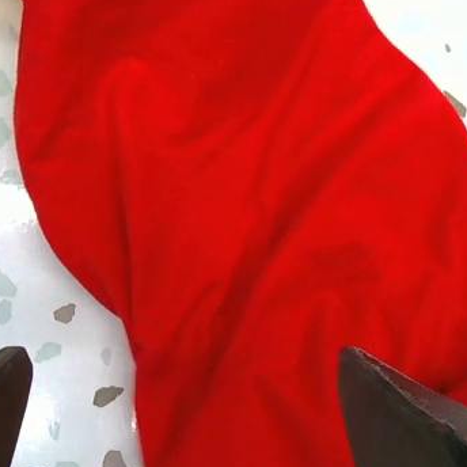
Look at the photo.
left or right of the gripper, the red cloth seen at (249,174)? Tell me briefly.

Right for the red cloth seen at (249,174).

Is the red cloth seen at (249,174) still farther away than 300 millimetres along the line the tool tip is pointing? Write 1 for yes and 0 for no.

0

